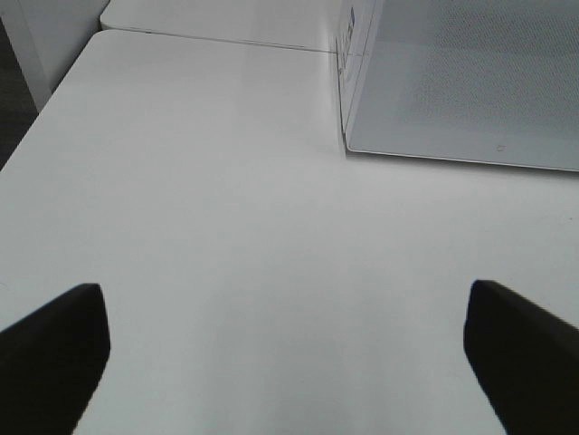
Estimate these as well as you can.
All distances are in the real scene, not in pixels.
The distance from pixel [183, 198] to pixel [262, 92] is 216 millimetres.
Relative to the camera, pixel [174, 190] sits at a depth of 470 millimetres.
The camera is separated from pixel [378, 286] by 409 millimetres.
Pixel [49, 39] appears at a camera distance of 576 millimetres.
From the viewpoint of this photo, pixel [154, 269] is 401 millimetres away.
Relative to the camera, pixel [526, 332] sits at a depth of 95 millimetres.
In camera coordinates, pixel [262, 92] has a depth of 606 millimetres.
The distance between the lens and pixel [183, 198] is 463 millimetres.
